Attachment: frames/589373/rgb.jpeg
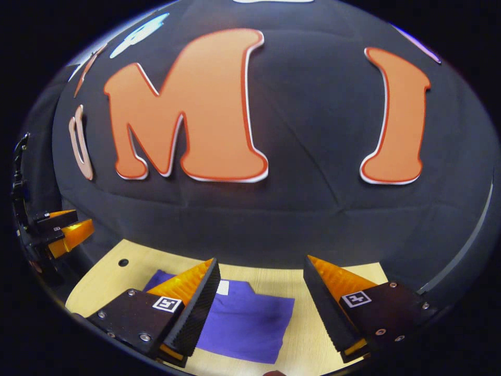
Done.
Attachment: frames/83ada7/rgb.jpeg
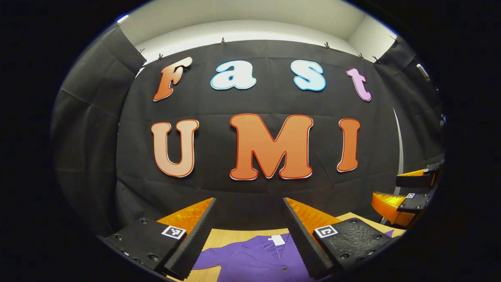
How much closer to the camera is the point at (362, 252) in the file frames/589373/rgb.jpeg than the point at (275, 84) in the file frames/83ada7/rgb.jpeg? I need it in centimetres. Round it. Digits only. 19
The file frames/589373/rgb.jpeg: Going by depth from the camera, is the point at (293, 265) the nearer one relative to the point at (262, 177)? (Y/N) N
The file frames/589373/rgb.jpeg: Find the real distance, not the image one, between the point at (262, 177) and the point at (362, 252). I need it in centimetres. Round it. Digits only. 40
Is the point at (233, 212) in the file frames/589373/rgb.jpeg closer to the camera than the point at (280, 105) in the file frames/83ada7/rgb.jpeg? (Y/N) Y
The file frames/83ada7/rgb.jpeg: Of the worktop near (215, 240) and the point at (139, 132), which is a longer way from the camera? point at (139, 132)
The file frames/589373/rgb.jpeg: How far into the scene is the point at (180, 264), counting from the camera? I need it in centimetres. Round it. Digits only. 51
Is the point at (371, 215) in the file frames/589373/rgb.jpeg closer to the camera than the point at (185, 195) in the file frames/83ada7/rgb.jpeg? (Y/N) Y
